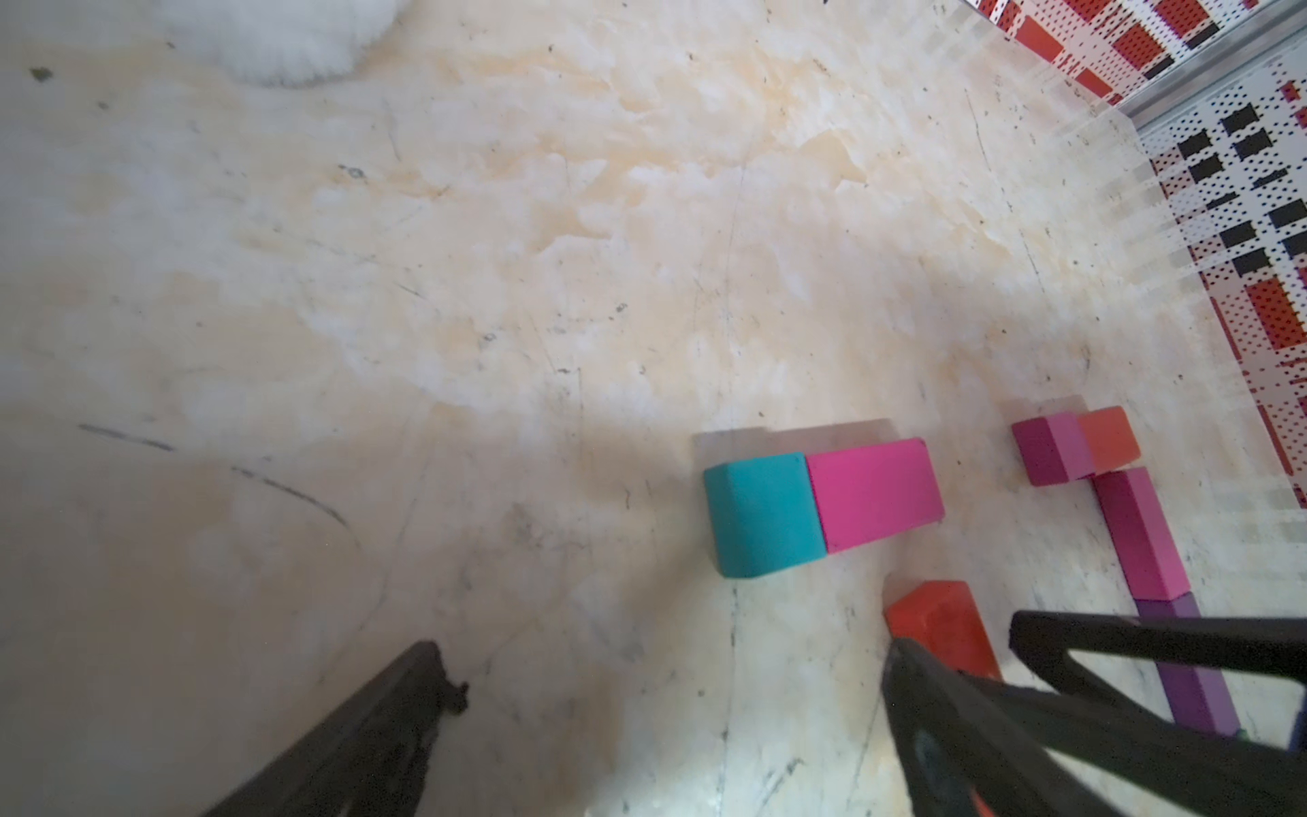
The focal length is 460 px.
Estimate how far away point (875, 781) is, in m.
0.14
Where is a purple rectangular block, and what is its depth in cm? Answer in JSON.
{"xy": [1127, 495], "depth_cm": 23.6}
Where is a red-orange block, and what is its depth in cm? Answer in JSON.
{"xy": [1109, 435], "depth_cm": 24.0}
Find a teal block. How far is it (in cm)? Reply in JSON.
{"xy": [760, 491], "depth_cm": 13.1}
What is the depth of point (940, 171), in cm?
26.7
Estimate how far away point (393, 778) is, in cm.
8.2
